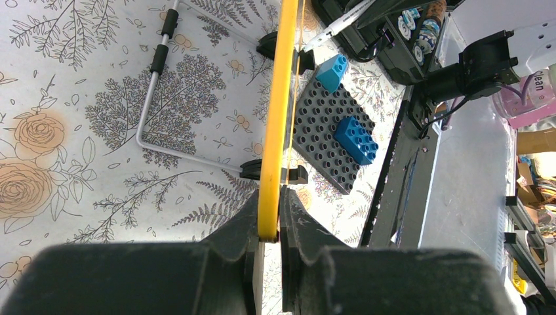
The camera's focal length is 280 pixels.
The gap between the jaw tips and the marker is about 17 cm.
